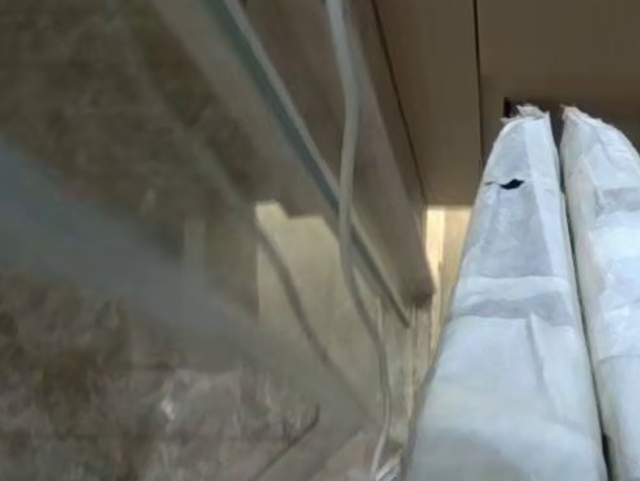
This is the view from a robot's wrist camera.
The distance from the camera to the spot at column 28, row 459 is 38.4 in.
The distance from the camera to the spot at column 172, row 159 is 41.4 in.
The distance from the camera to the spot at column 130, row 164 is 41.6 in.
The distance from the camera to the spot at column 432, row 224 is 31.4 in.
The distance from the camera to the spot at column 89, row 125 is 42.5 in.
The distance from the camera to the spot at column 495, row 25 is 18.9 in.
